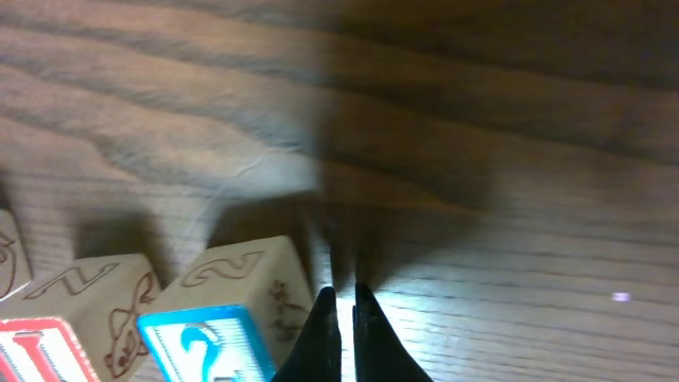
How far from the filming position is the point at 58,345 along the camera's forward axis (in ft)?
0.279

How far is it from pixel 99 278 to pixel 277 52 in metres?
0.080

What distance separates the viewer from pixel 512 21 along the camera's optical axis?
72 millimetres

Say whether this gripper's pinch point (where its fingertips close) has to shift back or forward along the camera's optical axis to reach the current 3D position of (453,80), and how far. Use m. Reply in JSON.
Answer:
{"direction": "back", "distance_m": 0.017}

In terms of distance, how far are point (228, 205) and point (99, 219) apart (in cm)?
4.5

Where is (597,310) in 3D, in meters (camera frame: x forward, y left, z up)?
(0.091, -0.070, -0.032)

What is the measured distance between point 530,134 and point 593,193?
0.070 ft

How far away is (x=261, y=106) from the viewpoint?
0.284 ft

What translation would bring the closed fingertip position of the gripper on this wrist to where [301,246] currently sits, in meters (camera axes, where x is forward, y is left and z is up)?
(0.004, 0.010, 0.018)

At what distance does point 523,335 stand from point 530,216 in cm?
3.7

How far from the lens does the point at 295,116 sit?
86 mm

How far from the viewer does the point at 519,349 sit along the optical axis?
9.9cm

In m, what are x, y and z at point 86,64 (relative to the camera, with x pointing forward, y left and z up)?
(0.090, 0.066, 0.033)

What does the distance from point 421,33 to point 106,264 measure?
0.111m

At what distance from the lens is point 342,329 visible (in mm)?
107

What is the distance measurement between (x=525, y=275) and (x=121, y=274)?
0.114 metres

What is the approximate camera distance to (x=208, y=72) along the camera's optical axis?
0.282ft

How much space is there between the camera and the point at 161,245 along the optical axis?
0.351ft

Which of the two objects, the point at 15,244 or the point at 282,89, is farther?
the point at 15,244

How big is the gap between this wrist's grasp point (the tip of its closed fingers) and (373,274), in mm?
16

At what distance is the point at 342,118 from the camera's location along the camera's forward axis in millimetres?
84

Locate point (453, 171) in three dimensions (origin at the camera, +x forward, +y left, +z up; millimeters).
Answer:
(84, -29, 4)

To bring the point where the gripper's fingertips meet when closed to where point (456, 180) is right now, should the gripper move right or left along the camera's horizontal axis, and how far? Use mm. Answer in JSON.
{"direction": "right", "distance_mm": 30}

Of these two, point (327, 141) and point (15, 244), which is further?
point (15, 244)
